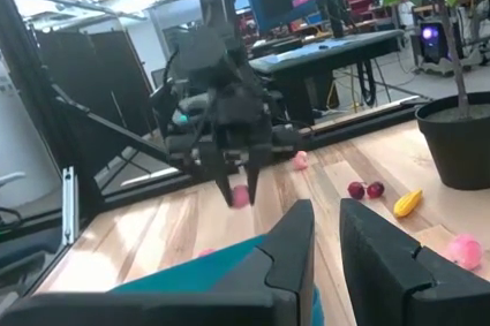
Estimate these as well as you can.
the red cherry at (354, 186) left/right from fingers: right: 3 inches
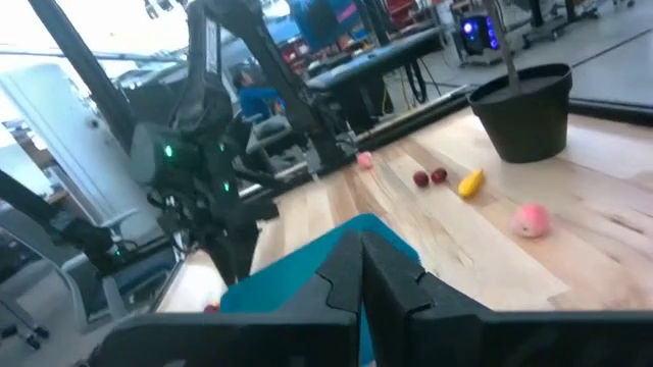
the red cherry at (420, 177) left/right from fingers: right: 5 inches
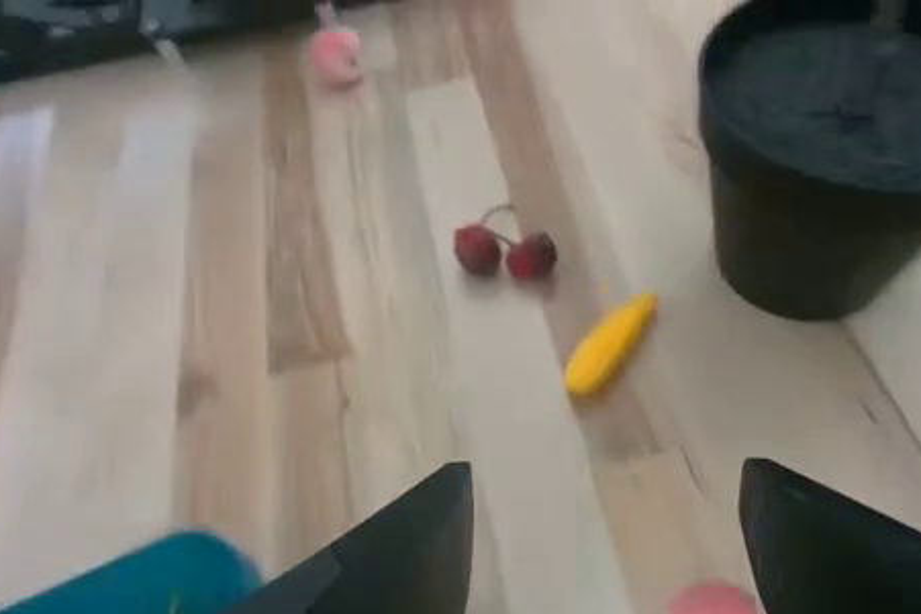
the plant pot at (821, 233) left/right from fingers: right: 3 inches
